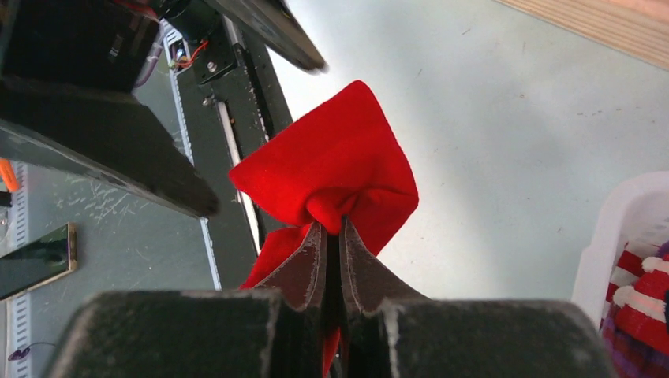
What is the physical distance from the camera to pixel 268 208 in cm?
13.7

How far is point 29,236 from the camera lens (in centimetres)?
56.5

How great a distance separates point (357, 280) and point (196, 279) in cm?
40.9

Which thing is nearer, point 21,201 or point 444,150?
point 444,150

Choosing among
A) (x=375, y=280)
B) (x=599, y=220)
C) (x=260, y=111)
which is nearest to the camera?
(x=375, y=280)

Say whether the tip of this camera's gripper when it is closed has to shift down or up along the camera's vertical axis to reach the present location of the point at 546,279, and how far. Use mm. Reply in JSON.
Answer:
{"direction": "down", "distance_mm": 67}

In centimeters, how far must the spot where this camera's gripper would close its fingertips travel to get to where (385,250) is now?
23.2

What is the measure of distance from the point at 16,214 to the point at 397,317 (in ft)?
2.611

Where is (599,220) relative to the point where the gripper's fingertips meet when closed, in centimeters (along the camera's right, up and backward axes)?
(17.7, -0.4, -7.5)

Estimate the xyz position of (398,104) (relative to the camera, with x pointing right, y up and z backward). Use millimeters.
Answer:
(73, 101, -406)

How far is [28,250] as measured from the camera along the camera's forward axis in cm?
54.6

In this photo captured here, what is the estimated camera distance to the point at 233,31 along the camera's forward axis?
1.716 ft

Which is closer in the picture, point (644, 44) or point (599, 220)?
point (599, 220)

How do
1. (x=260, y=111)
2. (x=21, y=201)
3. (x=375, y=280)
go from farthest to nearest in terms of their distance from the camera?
(x=21, y=201) → (x=260, y=111) → (x=375, y=280)

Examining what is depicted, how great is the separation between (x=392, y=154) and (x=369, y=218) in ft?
0.097

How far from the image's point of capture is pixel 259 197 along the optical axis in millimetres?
137

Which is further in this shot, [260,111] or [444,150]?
[260,111]

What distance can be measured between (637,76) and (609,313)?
0.800 ft

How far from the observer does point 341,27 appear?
46.1cm

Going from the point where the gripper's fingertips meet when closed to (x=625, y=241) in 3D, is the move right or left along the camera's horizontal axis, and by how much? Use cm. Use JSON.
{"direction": "right", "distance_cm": 20.0}

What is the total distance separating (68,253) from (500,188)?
609 millimetres

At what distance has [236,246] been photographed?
427mm

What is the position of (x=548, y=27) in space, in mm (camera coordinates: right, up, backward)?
(232, 178, -369)

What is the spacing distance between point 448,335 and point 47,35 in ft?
0.538

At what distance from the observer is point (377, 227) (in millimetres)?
146

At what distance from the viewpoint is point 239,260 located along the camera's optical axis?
1.380 feet

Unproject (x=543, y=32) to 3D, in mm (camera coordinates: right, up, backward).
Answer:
(226, 172, -369)
